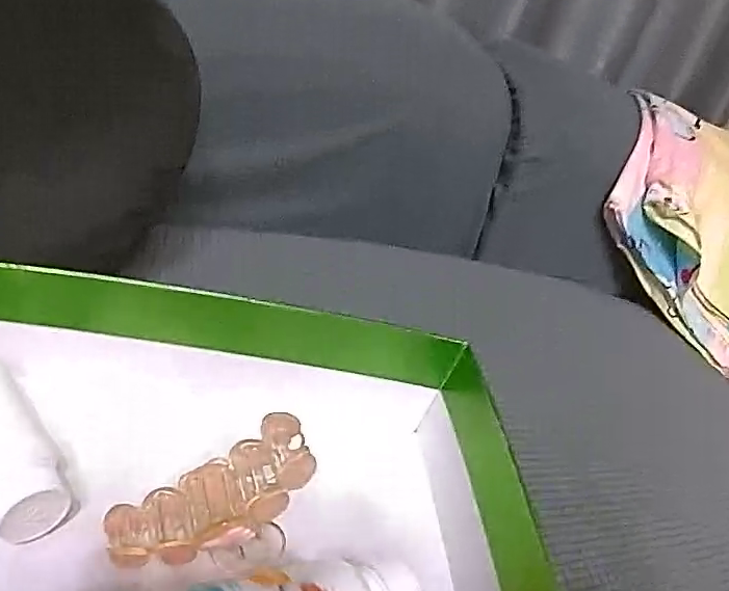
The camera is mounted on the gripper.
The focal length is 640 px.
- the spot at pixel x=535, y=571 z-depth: 0.232 m.
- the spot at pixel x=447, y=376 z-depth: 0.342 m.
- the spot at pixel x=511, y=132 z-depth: 0.640 m.
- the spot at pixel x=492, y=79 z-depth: 0.634 m.
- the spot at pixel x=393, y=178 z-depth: 0.596 m.
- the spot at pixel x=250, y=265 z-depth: 0.467 m.
